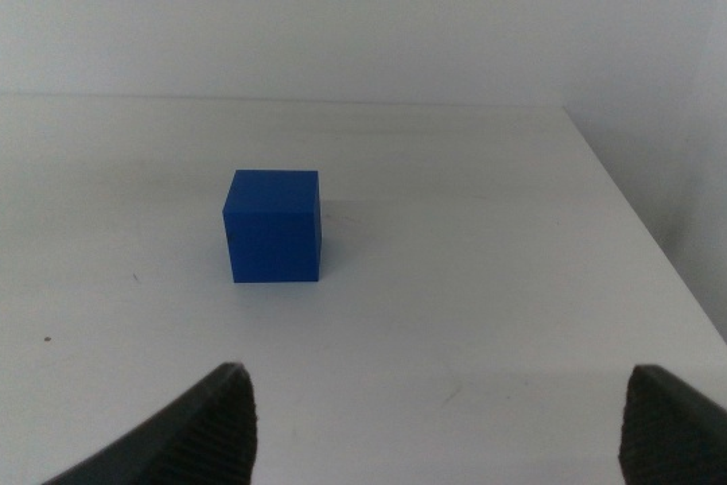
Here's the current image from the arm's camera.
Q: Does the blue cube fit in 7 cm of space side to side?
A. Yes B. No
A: A
